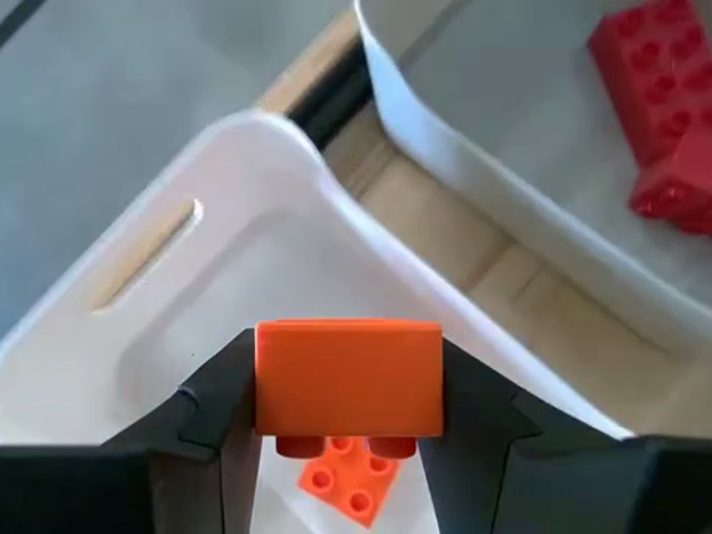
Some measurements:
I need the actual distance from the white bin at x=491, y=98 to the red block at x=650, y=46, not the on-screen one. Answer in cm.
I'd say 6.2 centimetres.
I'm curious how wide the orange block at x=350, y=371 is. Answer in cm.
Close to 1.9 centimetres.
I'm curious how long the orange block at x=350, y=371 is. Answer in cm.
Best guess, 3.2 centimetres.
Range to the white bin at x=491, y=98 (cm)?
The white bin at x=491, y=98 sits about 21.9 centimetres away.
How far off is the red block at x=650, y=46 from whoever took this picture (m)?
The red block at x=650, y=46 sits about 0.194 metres away.
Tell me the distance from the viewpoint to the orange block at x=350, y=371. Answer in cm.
The depth is 7.9 centimetres.
